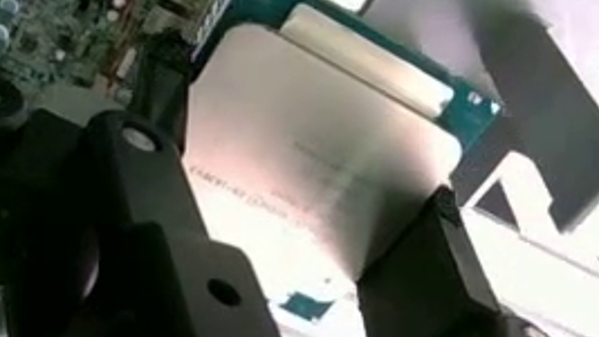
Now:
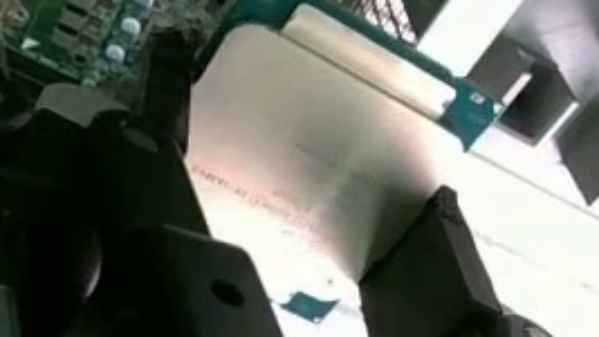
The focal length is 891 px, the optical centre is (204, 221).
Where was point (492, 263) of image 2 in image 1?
hidden
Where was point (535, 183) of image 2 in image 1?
hidden
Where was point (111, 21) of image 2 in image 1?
out of view
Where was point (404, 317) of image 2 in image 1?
on the gripper
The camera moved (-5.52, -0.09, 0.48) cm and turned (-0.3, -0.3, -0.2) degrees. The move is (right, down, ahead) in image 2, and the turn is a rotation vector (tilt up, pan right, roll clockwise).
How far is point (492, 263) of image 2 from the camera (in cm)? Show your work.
Same point in image 1: hidden, so can't triangulate
Estimated depth ≈ 48.0 cm
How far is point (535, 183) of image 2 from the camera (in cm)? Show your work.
Same point in image 1: hidden, so can't triangulate
Estimated depth ≈ 45.0 cm
